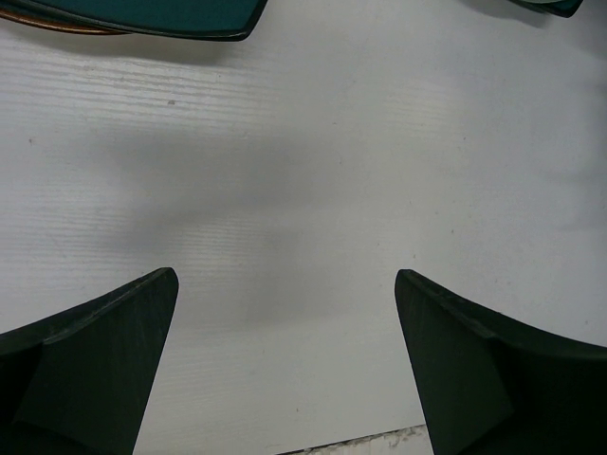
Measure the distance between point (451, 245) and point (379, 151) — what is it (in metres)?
0.107

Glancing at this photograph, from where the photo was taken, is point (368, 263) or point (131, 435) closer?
point (131, 435)

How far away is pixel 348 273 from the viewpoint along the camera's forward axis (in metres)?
0.278

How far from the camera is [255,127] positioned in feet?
0.746

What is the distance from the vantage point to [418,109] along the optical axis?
261mm

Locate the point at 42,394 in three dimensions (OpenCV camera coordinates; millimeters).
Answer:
(-51, 32, 72)

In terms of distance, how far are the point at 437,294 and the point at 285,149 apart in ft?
0.507

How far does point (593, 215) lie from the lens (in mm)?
353

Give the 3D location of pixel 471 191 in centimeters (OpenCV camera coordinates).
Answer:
(13.8, -3.4, 29.6)

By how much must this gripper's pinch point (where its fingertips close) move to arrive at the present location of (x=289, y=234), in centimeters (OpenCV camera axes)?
(-0.1, -1.6, 10.5)

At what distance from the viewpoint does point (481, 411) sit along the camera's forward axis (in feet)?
0.263

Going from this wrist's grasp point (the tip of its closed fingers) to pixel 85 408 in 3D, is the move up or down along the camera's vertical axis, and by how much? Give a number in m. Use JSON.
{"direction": "down", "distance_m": 0.025}

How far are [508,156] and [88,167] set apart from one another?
11.96 inches

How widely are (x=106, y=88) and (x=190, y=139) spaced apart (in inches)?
1.95

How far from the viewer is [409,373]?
32.8 centimetres

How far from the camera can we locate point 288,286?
0.264 meters

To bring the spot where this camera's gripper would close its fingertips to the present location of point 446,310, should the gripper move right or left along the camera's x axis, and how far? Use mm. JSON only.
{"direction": "right", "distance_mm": 45}

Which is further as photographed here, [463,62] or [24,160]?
[463,62]

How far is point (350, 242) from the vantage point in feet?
0.889

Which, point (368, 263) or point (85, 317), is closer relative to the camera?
point (85, 317)

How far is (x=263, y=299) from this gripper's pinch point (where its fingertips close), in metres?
0.117

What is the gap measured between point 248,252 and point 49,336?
17.0 cm

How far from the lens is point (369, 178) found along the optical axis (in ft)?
0.862

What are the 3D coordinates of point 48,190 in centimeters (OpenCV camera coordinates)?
(-13.7, -2.4, 20.0)

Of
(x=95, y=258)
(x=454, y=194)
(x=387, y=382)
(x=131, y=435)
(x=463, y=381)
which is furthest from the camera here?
(x=387, y=382)

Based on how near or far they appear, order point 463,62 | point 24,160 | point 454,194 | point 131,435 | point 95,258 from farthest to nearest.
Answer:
point 454,194 > point 463,62 > point 95,258 > point 24,160 > point 131,435

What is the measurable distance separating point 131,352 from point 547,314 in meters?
0.400
